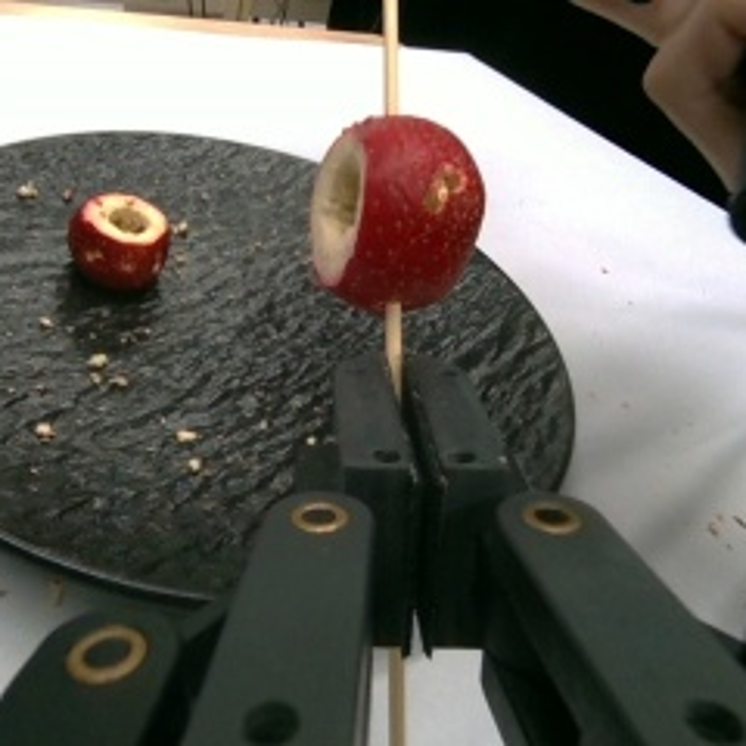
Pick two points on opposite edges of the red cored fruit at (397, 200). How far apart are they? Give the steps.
True span ≈ 2.4 cm
Opposite edges: (397, 116), (397, 303)
Span in pixels = 303 - 116 = 187 px
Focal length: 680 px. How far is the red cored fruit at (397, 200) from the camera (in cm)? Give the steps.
Depth = focal length * true span / span in pixels = 680 * 2.4 / 187 = 8.7 cm
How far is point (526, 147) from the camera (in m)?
0.443
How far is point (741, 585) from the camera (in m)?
0.195
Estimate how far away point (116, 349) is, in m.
0.189
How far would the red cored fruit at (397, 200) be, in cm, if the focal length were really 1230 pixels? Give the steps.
Depth = focal length * true span / span in pixels = 1230 * 2.4 / 187 = 15.8 cm
